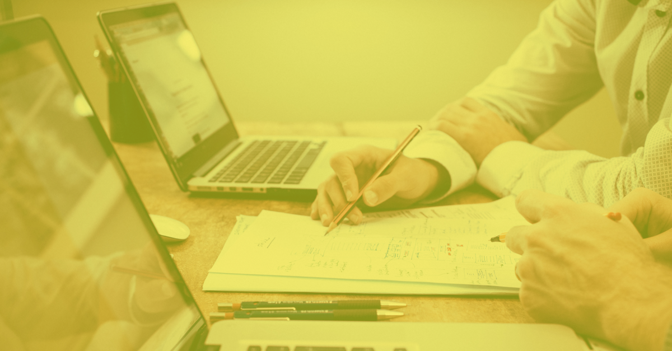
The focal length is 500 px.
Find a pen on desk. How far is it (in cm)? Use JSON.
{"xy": [309, 314], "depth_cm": 35.0}
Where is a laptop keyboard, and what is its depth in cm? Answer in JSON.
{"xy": [271, 163], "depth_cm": 61.3}
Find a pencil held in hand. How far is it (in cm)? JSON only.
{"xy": [373, 178], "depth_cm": 49.4}
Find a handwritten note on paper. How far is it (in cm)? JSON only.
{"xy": [374, 251], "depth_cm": 42.5}
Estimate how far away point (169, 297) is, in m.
0.332
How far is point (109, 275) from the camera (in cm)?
29.4
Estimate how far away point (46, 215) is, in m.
0.272
